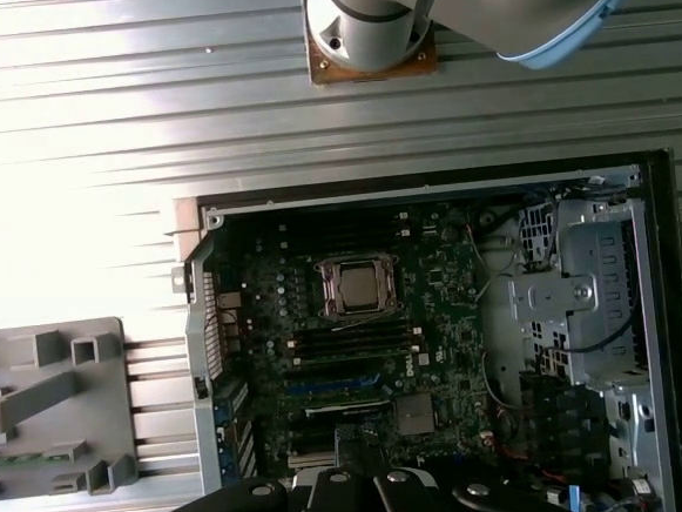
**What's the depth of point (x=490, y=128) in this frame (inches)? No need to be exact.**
23 in

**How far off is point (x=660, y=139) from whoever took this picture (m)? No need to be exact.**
0.59 m

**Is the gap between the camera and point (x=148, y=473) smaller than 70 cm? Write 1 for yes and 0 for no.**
1

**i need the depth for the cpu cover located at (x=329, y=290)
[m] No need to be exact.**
0.55 m

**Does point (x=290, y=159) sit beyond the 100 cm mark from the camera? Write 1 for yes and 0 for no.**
0

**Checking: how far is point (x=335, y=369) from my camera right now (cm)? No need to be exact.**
55 cm

